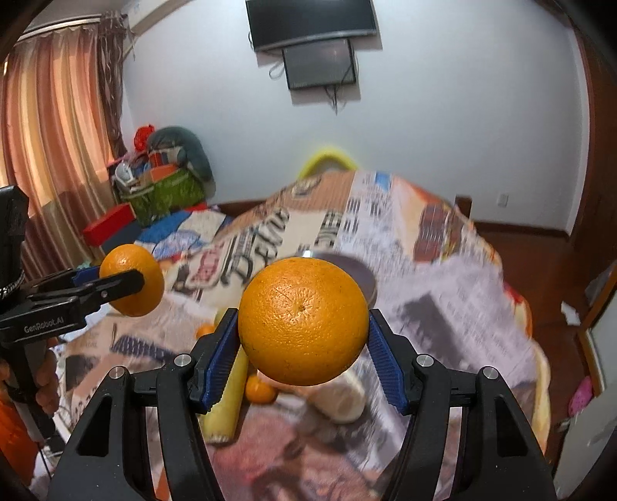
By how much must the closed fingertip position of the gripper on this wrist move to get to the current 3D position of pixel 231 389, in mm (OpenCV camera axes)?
(-67, 89, 63)

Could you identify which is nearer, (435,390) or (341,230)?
(435,390)

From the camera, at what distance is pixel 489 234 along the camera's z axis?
132.5 centimetres

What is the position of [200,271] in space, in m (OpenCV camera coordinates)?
(-0.192, 0.029, 0.425)

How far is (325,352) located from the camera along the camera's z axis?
8.8cm

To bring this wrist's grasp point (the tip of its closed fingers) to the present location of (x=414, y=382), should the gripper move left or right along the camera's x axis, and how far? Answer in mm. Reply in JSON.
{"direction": "right", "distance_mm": 36}

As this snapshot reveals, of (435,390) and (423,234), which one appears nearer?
(435,390)

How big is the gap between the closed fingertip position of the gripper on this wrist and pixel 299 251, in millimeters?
346

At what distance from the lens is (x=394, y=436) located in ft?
0.519

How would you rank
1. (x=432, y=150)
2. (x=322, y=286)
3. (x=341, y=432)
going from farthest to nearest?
(x=432, y=150) > (x=341, y=432) > (x=322, y=286)

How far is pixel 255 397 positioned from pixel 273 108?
1.530 metres

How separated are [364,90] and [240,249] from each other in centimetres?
123.0

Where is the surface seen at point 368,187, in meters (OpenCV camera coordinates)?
(0.183, -0.188, 0.618)

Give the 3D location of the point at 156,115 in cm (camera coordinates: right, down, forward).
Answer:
(-119.8, -115.4, 144.7)

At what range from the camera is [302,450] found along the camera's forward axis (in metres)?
0.161

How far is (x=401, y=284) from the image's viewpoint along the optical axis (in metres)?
0.335

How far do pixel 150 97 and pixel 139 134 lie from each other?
33.8 centimetres

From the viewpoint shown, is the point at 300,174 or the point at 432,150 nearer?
the point at 432,150

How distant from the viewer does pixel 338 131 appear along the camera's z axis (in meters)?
1.296

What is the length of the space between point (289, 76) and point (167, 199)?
3.622 feet

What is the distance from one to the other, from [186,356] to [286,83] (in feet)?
5.080

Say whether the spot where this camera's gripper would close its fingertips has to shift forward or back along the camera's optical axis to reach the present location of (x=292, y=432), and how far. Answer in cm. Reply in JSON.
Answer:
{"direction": "forward", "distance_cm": 5.0}

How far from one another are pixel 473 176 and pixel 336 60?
1102mm

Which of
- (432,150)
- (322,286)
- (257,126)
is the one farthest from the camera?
(257,126)

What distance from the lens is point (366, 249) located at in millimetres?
451

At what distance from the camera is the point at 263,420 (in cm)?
19.2

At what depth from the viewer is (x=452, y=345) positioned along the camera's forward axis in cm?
24.0
